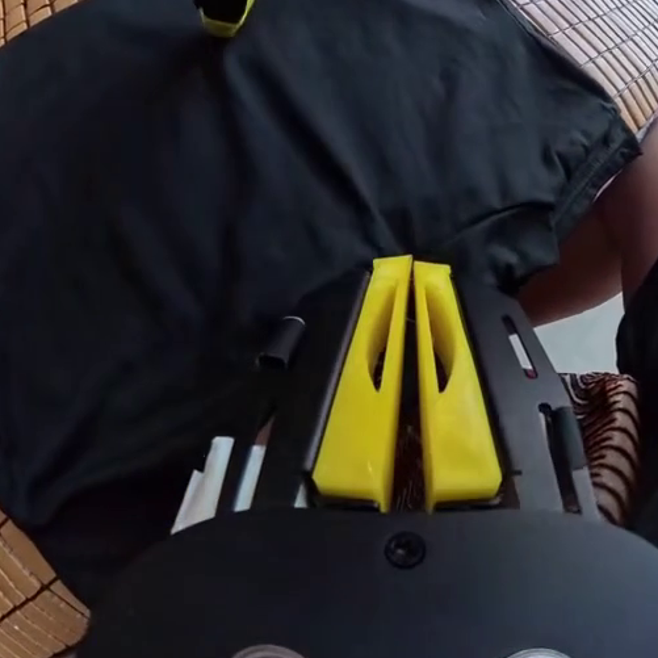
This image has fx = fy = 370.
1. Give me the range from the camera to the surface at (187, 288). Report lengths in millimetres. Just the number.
176
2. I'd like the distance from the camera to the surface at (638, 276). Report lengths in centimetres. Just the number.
24.4
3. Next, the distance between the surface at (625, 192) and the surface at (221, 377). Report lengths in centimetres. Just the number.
36.5
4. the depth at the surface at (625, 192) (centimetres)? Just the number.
25.3
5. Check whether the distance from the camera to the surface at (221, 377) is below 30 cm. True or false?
true
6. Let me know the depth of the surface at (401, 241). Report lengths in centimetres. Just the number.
18.5
